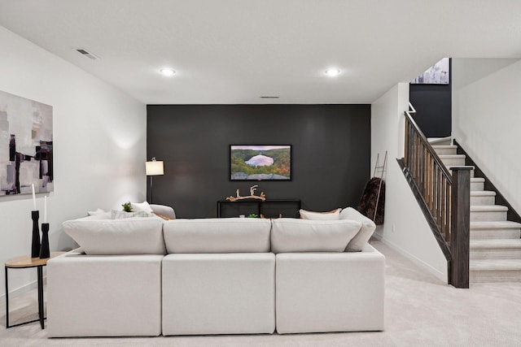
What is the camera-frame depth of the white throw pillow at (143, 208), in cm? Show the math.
Edges: (131, 210), (152, 209)
Real size parallel to the image plane ~ 28.6 cm
Apparent size = sqrt((152 - 131)**2 + (210 - 209)**2) = 21 px
Focal length ~ 360 px
Depth = focal length * real size / apparent size = 360 * 28.6 / 21 = 490.3 cm
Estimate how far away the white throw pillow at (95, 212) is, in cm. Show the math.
Edges: (87, 214), (104, 210)
Real size parallel to the image plane ~ 20.6 cm
Apparent size = sqrt((104 - 87)**2 + (214 - 210)**2) = 17 px
Depth = focal length * real size / apparent size = 360 * 20.6 / 17 = 436.2 cm
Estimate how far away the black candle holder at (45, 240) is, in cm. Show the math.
Edges: (45, 222), (44, 258)
Real size parallel to the image plane ~ 29.2 cm
Apparent size = sqrt((45 - 44)**2 + (258 - 222)**2) = 36 px
Depth = focal length * real size / apparent size = 360 * 29.2 / 36 = 292.0 cm
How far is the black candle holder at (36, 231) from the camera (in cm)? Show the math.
Edges: (35, 210), (35, 257)
Real size parallel to the image plane ~ 38.7 cm
Apparent size = 257 - 210 = 47 px
Depth = focal length * real size / apparent size = 360 * 38.7 / 47 = 296.4 cm
